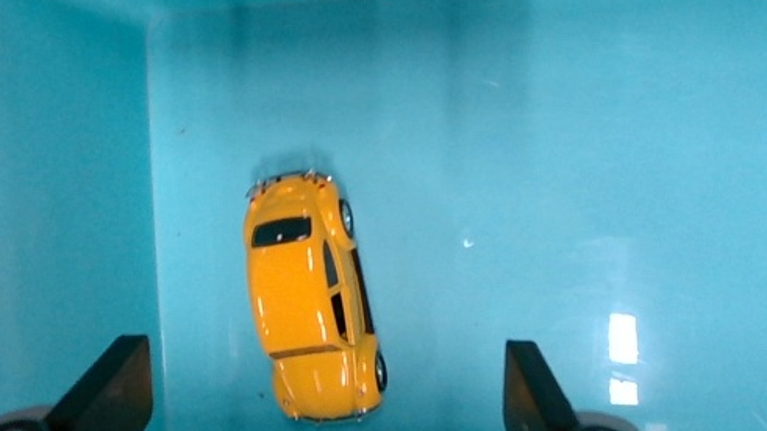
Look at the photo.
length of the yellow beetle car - 0.10 m.
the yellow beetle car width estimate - 0.05 m.
